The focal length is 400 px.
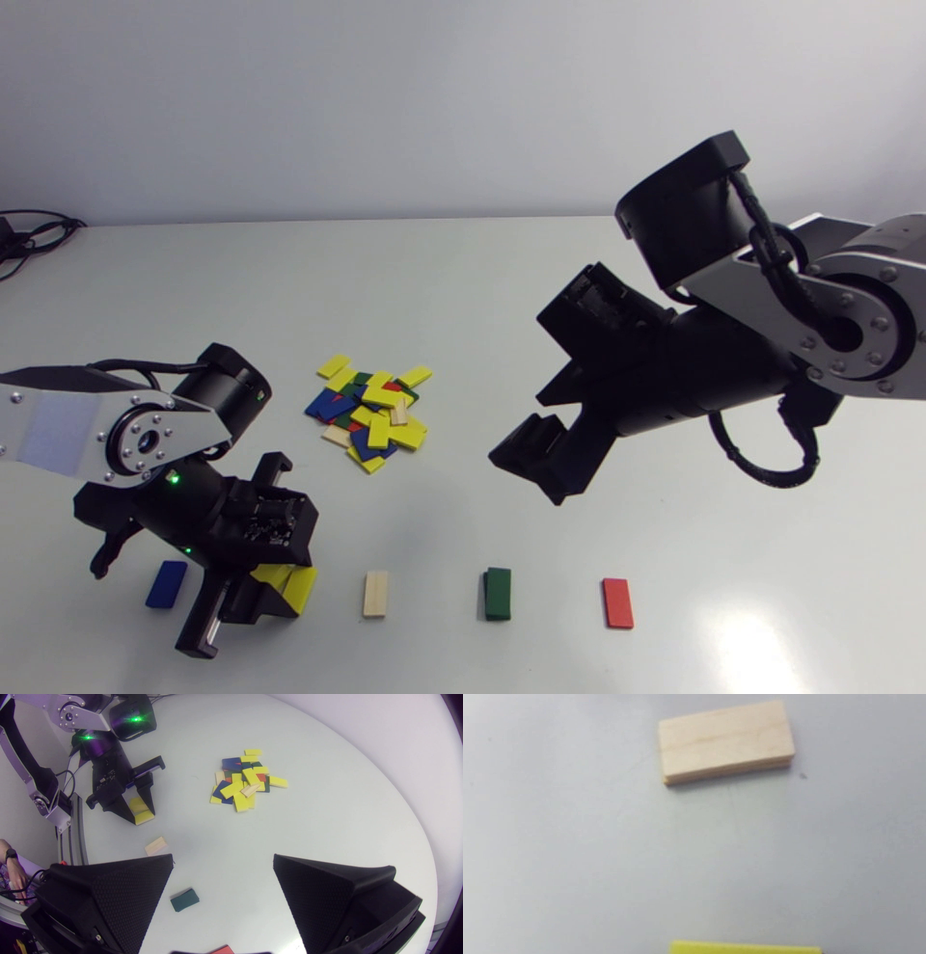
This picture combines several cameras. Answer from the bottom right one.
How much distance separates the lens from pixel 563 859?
127mm

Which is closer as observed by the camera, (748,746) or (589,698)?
(748,746)

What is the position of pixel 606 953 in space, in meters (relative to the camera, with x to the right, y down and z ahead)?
(-0.028, 0.039, 0.118)

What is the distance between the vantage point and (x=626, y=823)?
12.7 cm

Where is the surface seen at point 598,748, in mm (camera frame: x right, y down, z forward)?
(-33, -26, 134)

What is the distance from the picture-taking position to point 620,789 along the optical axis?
130mm

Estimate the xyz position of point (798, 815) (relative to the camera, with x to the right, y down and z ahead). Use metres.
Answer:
(0.031, -0.003, 0.119)

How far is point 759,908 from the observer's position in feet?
0.377

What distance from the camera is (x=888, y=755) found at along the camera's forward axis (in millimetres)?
119

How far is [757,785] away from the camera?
12.3 centimetres

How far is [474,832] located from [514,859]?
0.076ft

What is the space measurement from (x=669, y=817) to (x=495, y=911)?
70mm

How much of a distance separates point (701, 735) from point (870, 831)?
0.195 feet

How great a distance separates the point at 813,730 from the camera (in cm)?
12.5

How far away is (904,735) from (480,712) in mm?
164

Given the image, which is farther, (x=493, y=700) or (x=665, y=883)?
(x=493, y=700)

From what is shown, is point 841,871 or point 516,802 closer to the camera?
point 841,871

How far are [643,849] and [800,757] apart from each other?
57mm

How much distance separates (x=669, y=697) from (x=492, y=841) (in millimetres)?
81

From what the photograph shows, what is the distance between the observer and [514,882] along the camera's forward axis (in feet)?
0.422

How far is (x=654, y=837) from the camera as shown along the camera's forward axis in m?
0.124
